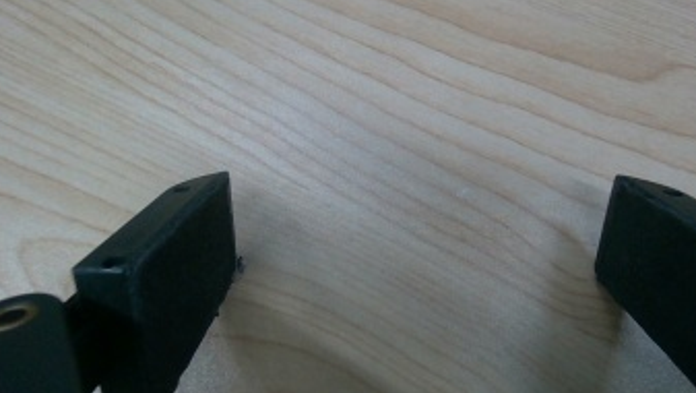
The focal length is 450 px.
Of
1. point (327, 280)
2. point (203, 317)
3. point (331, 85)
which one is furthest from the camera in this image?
point (331, 85)

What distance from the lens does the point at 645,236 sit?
74mm

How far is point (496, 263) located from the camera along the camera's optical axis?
10.0 centimetres

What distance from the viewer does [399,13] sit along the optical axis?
5.31 inches

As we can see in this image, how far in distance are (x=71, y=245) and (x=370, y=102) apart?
3.19 inches

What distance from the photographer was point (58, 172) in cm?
11.7

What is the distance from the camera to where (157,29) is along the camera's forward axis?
13.7cm

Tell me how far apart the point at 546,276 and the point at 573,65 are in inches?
2.51

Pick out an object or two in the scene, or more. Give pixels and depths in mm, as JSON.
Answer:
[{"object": "pale wood-grain tabletop", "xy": [430, 65], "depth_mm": 126}]

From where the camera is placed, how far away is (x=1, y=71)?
5.25 inches

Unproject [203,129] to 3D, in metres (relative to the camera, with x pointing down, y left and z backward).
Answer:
(-0.018, 0.038, -0.120)

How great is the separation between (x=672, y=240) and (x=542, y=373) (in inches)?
1.51

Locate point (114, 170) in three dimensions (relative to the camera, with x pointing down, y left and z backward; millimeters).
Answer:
(-7, 59, -117)

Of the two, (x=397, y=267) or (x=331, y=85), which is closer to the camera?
(x=397, y=267)

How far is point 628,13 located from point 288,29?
0.104 meters

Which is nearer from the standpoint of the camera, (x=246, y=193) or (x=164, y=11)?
(x=246, y=193)

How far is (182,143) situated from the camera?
0.119 m

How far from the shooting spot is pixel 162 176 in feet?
0.377
